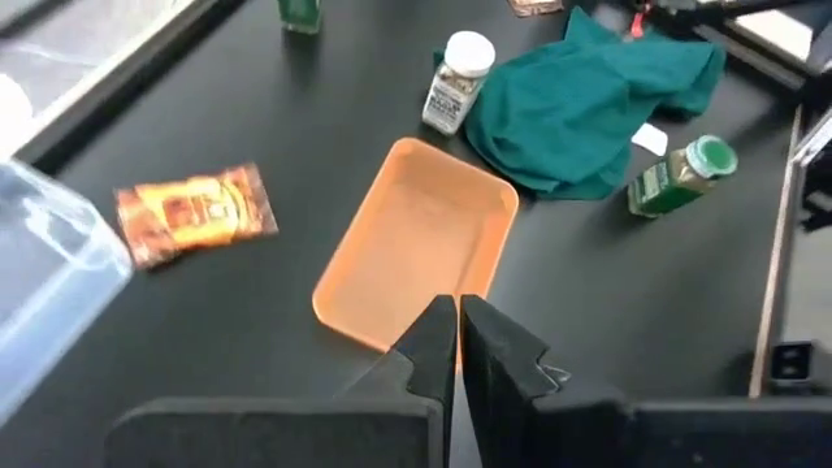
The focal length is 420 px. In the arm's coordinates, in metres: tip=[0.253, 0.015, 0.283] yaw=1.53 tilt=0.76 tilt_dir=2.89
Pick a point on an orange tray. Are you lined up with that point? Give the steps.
Orange tray: pixel (416, 241)
Where the gripper would land if lowered straight down: (367, 382)
Gap right in the image: about 0.039 m
Gap up in the image: about 0.130 m
Image right, in the arm's axes = (cos(yaw), sin(yaw)) = (cos(1.53), sin(1.53)) = (0.041, 0.999)
Image up, in the arm's axes = (-sin(yaw), cos(yaw)) = (-0.999, 0.041)
Move = gap right * image right + gap up * image up = 0.039 * (0.041, 0.999) + 0.130 * (-0.999, 0.041) = (-0.128, 0.044) m
New position = tip + move = (0.253, 0.015) + (-0.128, 0.044) = (0.125, 0.059) m
Distance to move = sqrt((-0.128)^2 + 0.044^2) = 0.135 m
Lined up (within 0.02 m)? 0.135 >= 0.02, so no
